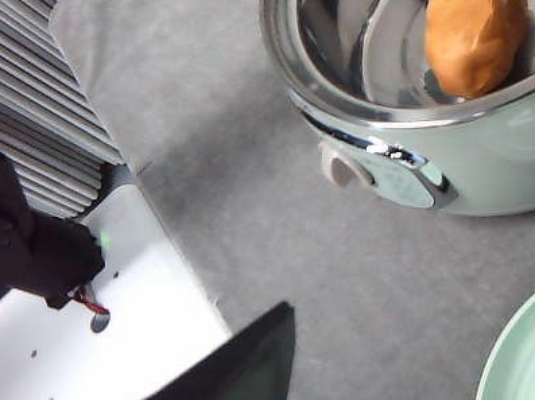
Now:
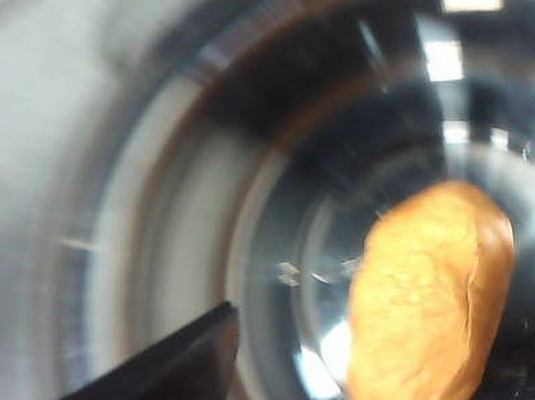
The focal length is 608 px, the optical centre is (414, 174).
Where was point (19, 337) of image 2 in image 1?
[245, 168]
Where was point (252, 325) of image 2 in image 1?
[381, 89]
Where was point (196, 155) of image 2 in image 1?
out of view
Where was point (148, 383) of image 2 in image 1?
on the gripper
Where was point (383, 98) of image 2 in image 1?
out of view
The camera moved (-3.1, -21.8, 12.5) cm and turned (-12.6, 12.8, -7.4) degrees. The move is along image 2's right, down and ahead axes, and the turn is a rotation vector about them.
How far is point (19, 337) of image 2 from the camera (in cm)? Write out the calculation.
Match in image 1: (245, 168)
Lens distortion: small
With the camera's turn undone = (245, 168) rotated by (12.6, -12.8, 7.4) degrees = (89, -10)
Disparity in y = -10 − 337 = -347 px
Pixels from centre = -10 − 174 = -184 px
Depth = (focal length × move down − pixels from centre × move ahead) ÷ disparity = (608 × (-21.8) − (-184) × 12.5) ÷ (-347) = (-13254.4 − (-2300)) ÷ (-347) = -10954.4 ÷ (-347) = 31.6 cm
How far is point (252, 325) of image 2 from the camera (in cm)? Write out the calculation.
Match in image 1: (381, 89)
Lens distortion: small
With the camera's turn undone = (381, 89) rotated by (12.6, -12.8, 7.4) degrees = (256, -74)
Disparity in y = -74 − 325 = -399 px
Pixels from centre = -74 − 174 = -248 px
Depth = (focal length × move down − pixels from centre × move ahead) ÷ disparity = (608 × (-21.8) − (-248) × 12.5) ÷ (-399) = (-13254.4 − (-3100)) ÷ (-399) = -10154.4 ÷ (-399) = 25.4 cm
